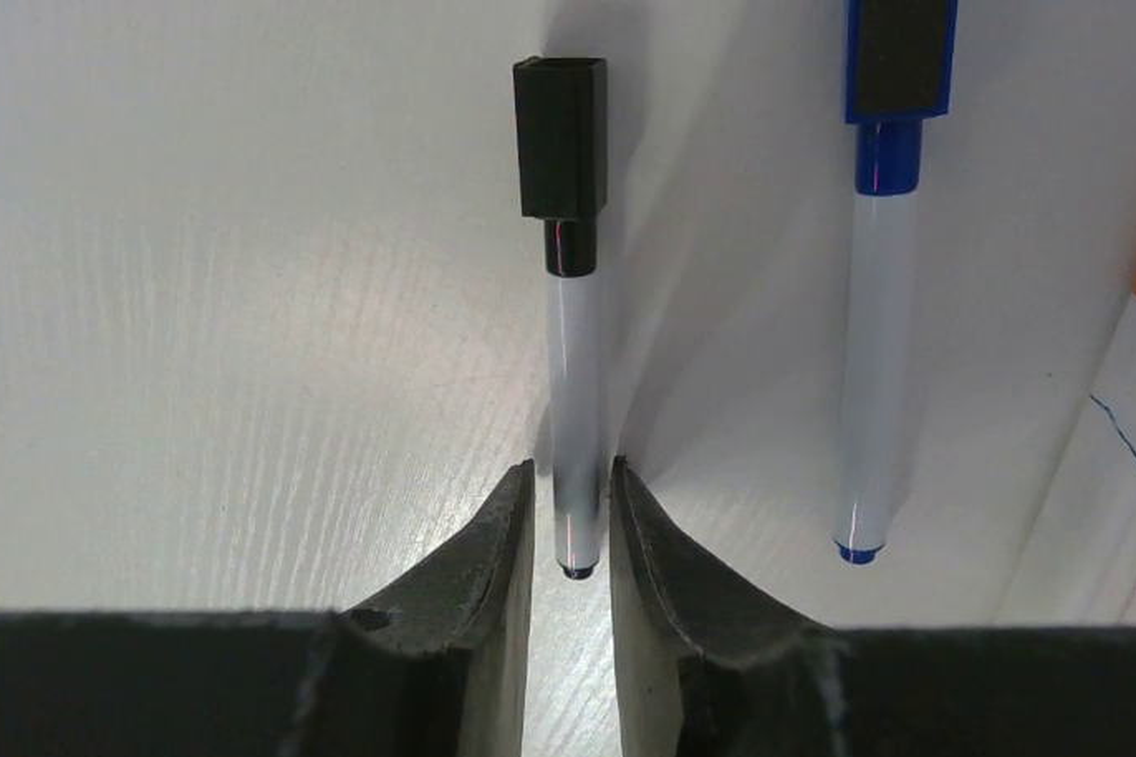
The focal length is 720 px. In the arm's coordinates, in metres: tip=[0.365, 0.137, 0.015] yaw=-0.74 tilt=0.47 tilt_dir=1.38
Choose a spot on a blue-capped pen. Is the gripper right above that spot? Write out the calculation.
Blue-capped pen: at (880, 115)
Going straight down, the gripper lands at: (572, 478)
Error right in the image: about 0.046 m
Error up in the image: about 0.074 m
Image right, in the arm's axes = (cos(yaw), sin(yaw)) = (cos(-0.74), sin(-0.74)) = (0.738, -0.674)
Image up, in the arm's axes = (-sin(yaw), cos(yaw)) = (0.674, 0.738)
Move = error right * image right + error up * image up = 0.046 * (0.738, -0.674) + 0.074 * (0.674, 0.738) = (0.084, 0.024) m
New position = tip + move = (0.365, 0.137) + (0.084, 0.024) = (0.449, 0.161) m
Distance to move = sqrt(0.084^2 + 0.024^2) = 0.087 m
Lined up (within 0.02 m)? 0.087 >= 0.02, so no
